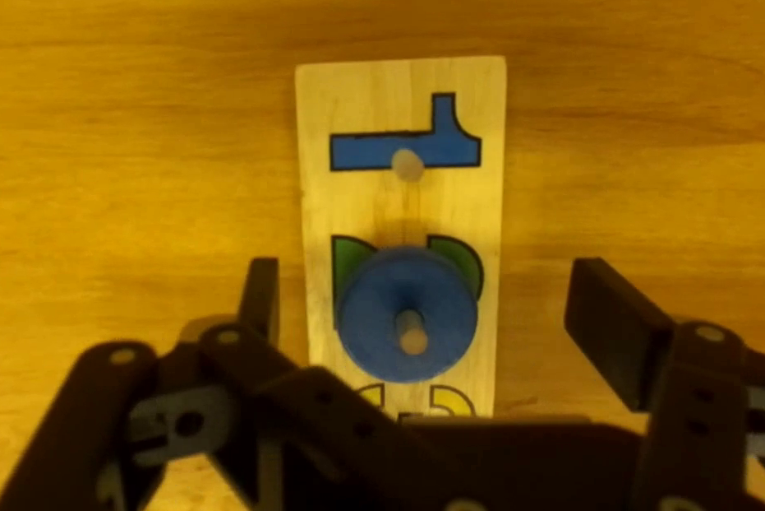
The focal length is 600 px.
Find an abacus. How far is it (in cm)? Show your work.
Pixel: (361, 202)
Opposite edges: (302, 237), (500, 236)
Size in pixels = √((500 − 302)² + (237 − 236)²) = 198 px
Actual size ≈ 5.6 cm
Depth = focal length × actual size / size in pixels = 600 × 5.6 / 198 = 17.0 cm
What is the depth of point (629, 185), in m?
0.17
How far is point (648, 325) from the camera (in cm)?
12.7
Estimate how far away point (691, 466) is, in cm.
7.6
